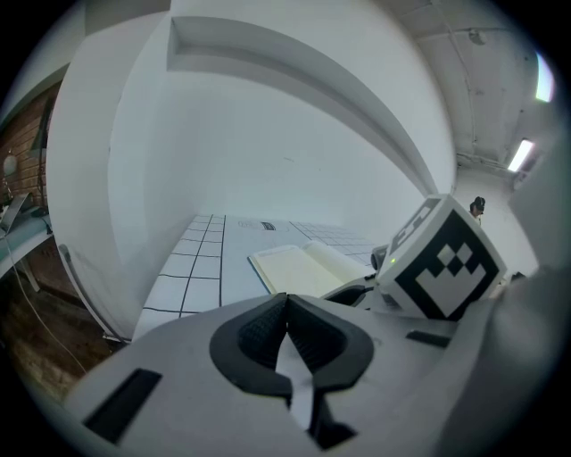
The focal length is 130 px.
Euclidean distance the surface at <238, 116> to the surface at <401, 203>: 58.8 inches.
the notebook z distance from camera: 12.1 inches.
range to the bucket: Not in view.
